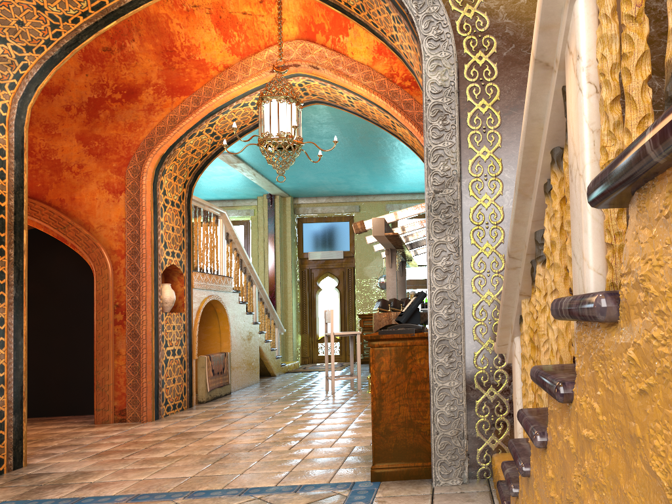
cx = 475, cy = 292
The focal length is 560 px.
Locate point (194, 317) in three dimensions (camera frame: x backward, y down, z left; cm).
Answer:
(-820, 38, 405)

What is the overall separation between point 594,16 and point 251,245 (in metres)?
14.8

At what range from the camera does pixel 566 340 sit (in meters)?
1.74

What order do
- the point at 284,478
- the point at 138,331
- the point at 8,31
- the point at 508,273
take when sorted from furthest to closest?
the point at 138,331 > the point at 8,31 > the point at 284,478 > the point at 508,273

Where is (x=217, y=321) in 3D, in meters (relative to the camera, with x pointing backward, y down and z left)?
(-9.41, 0.50, 4.26)

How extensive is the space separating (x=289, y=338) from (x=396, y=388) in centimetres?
1119

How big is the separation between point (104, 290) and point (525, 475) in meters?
6.90

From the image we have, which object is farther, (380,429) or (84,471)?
(84,471)

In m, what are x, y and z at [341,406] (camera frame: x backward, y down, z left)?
(-7.45, 1.53, 1.70)

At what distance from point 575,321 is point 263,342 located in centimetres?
1076

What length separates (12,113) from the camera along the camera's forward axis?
4.82 meters

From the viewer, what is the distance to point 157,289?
715 cm

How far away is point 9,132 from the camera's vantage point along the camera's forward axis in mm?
4796

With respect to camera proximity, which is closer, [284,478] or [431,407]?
[431,407]

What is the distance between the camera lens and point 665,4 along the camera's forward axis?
4.09 meters

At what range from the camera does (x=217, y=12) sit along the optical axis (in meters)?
6.80

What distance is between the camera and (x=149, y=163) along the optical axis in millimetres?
7006

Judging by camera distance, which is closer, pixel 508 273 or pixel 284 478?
pixel 508 273

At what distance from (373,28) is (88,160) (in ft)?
14.7

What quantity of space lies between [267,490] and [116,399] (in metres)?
4.29

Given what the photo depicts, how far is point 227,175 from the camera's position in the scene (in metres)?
12.3

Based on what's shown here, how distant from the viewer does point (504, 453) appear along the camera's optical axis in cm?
389

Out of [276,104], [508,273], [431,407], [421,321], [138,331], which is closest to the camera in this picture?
[508,273]
